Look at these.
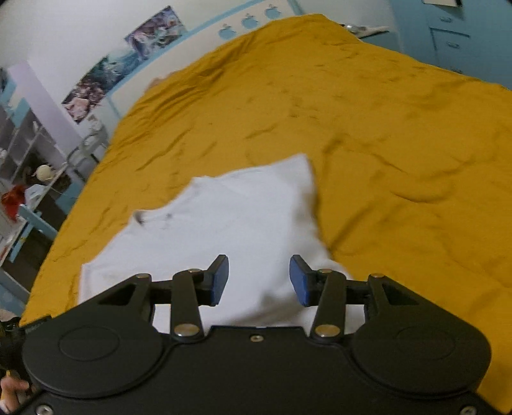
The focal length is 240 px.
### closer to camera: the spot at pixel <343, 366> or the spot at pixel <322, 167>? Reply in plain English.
When the spot at pixel <343, 366> and the spot at pixel <322, 167> are compared by distance to the camera, the closer is the spot at pixel <343, 366>.

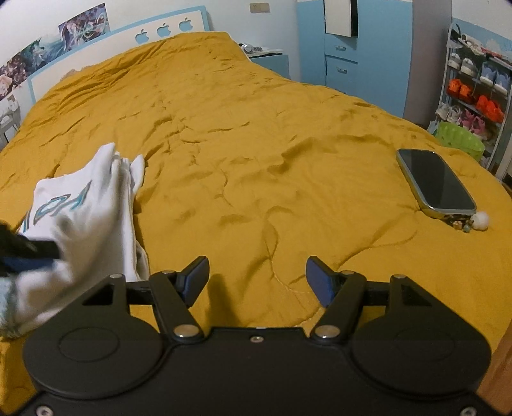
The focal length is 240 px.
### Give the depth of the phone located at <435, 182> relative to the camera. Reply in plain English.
The z-distance from the camera to the phone located at <435, 182> is 212 mm.

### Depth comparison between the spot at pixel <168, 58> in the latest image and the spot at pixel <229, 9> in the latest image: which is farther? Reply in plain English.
Between the spot at pixel <168, 58> in the latest image and the spot at pixel <229, 9> in the latest image, the more distant from the lens is the spot at pixel <229, 9> in the latest image.

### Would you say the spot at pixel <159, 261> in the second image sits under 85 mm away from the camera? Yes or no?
no

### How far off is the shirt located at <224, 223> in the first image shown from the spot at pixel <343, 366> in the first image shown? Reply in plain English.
distance from the spot at pixel <343, 366> in the first image shown to the shirt located at <224, 223> in the first image shown is roughly 303 mm

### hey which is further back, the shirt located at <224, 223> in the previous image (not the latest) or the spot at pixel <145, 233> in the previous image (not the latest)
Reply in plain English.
Between the shirt located at <224, 223> in the previous image (not the latest) and the spot at pixel <145, 233> in the previous image (not the latest), the object deeper in the scene is the spot at pixel <145, 233> in the previous image (not the latest).

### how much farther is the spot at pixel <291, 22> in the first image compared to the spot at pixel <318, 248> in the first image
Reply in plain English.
The spot at pixel <291, 22> in the first image is more remote from the camera than the spot at pixel <318, 248> in the first image by 877 mm.

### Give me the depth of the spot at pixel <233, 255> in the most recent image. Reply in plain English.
In camera coordinates, the spot at pixel <233, 255> in the most recent image has a depth of 182 mm.

